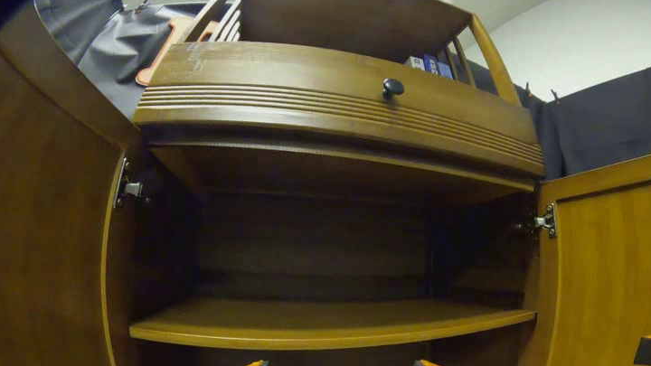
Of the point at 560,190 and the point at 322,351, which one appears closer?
the point at 560,190

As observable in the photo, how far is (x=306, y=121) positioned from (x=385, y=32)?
1.847 ft

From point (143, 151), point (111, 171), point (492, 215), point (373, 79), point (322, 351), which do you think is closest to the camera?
point (111, 171)

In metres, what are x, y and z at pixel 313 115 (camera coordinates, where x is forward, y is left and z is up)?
(0.289, 0.013, 0.079)

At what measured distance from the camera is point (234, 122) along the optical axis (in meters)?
0.269

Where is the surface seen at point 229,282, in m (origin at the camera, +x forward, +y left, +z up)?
(0.532, 0.200, -0.221)

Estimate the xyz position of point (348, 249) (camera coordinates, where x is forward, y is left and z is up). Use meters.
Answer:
(0.591, -0.048, -0.159)

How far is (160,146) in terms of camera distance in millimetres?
274

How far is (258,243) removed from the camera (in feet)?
1.858

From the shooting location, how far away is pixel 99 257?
180 mm

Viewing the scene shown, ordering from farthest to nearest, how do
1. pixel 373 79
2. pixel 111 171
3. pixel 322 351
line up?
pixel 322 351, pixel 373 79, pixel 111 171

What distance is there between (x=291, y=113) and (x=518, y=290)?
16.56 inches

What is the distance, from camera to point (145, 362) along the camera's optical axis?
20.5cm

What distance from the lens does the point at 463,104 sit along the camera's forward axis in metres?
0.350

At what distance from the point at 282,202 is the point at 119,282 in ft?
1.355

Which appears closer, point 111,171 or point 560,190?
point 111,171

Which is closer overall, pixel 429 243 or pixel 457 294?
pixel 457 294

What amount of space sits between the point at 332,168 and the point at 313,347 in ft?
0.742

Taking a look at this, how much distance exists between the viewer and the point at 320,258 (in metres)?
0.577

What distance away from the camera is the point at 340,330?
26.5cm

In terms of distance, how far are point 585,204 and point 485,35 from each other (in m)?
0.485

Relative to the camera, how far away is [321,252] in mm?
581

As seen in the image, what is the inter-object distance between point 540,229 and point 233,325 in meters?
0.424
